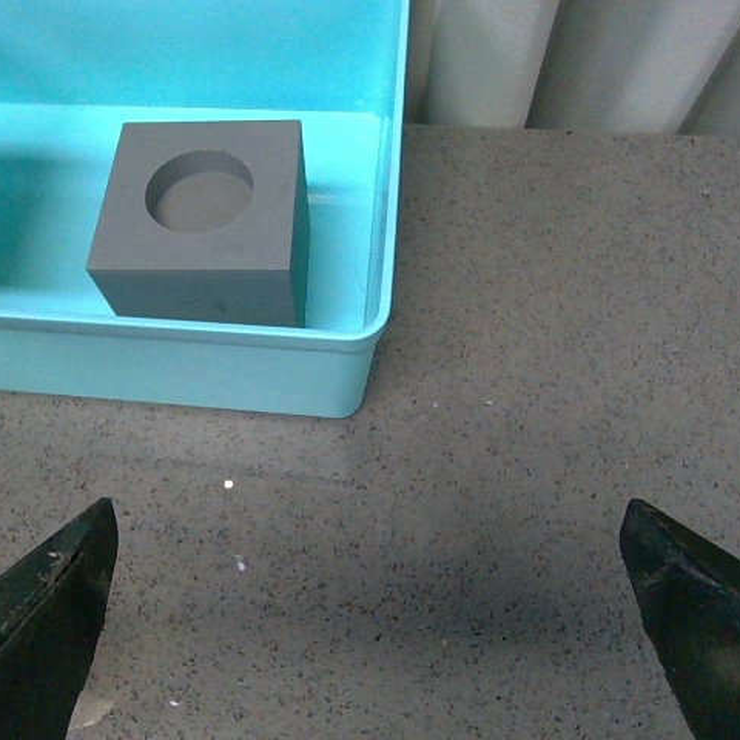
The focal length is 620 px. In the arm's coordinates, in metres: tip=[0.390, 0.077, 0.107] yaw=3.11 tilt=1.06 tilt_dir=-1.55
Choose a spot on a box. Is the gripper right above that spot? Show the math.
Box: at (43, 99)
Going straight down, the gripper lands at: (361, 653)
Error right in the image ≈ -0.210 m
Error up in the image ≈ 0.350 m
Image right, in the arm's axes = (cos(yaw), sin(yaw)) = (cos(3.11), sin(3.11)) = (-1.000, 0.032)
Image up, in the arm's axes = (-sin(yaw), cos(yaw)) = (-0.032, -1.000)
Move = error right * image right + error up * image up = -0.210 * (-1.000, 0.032) + 0.350 * (-0.032, -1.000) = (0.199, -0.357) m
Target = tip + move = (0.390, 0.077) + (0.199, -0.357) = (0.589, -0.280) m
Distance to move = sqrt(0.199^2 + (-0.357)^2) = 0.409 m
Lined up (within 0.02 m)? 0.409 >= 0.02, so no
